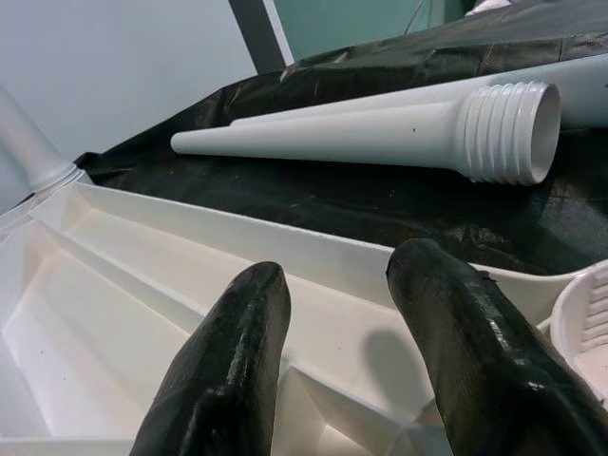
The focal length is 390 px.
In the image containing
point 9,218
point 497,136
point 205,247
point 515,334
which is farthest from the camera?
point 9,218

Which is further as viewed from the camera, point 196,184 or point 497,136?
point 196,184

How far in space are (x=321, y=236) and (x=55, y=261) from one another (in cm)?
26.6

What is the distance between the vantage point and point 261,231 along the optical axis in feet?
0.609

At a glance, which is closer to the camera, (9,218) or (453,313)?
(453,313)

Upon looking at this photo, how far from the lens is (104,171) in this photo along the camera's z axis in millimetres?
425

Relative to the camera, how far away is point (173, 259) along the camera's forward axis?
22.2 cm

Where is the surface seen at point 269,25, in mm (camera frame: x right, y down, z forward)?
(-71, -352, 673)

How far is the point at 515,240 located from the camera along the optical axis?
5.76 inches

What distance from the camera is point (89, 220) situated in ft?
1.140

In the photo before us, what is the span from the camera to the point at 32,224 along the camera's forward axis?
1.026 feet

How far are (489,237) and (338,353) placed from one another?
7.6cm

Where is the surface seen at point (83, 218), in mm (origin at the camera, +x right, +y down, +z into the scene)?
(-210, -8, 356)

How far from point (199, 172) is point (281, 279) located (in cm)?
27.7

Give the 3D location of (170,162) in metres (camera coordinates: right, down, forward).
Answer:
(-0.143, -0.065, 0.396)

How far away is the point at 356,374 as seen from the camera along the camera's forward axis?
0.125 metres

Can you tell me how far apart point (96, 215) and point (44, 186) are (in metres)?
0.048

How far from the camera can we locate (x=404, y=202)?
0.192 meters

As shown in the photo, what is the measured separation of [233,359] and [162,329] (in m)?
0.132

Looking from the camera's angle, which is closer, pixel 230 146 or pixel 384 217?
pixel 384 217

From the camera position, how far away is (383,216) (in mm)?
189

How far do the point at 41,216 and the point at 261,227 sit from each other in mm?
246

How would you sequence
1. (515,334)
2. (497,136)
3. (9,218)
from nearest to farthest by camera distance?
1. (515,334)
2. (497,136)
3. (9,218)
